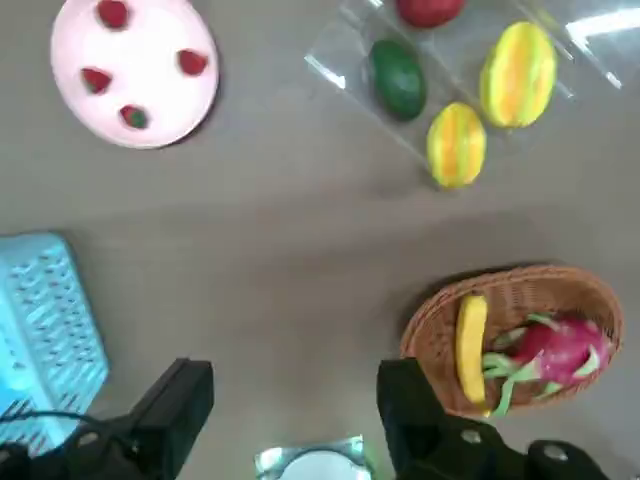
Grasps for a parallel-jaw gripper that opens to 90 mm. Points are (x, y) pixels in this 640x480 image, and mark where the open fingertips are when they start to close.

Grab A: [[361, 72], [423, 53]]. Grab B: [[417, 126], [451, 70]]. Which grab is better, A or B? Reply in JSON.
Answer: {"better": "A", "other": "slips"}

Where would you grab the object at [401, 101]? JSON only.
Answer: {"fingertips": [[367, 91], [426, 69]]}

